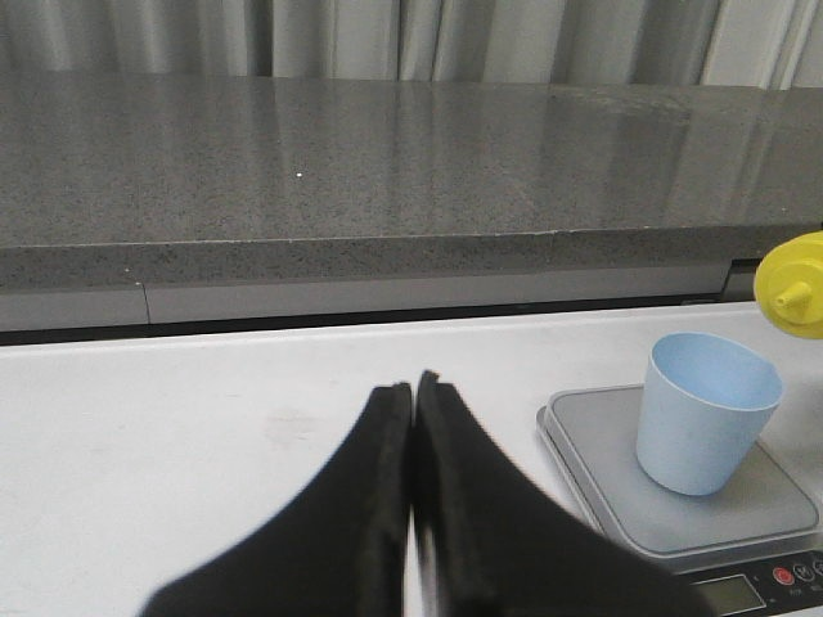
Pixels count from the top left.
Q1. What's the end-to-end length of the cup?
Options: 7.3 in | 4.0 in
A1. 4.0 in

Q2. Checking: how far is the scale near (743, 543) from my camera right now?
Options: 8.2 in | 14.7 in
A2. 14.7 in

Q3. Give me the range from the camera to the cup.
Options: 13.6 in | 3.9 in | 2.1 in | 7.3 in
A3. 13.6 in

